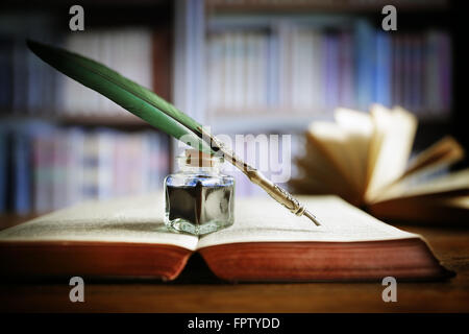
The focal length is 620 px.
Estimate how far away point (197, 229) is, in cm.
41.8
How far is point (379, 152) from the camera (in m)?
0.602
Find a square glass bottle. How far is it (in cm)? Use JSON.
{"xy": [199, 195], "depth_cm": 41.8}
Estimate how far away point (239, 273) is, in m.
0.368
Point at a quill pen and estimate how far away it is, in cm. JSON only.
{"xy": [156, 115], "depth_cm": 42.1}
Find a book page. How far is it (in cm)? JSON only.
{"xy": [300, 228], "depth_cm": 41.6}
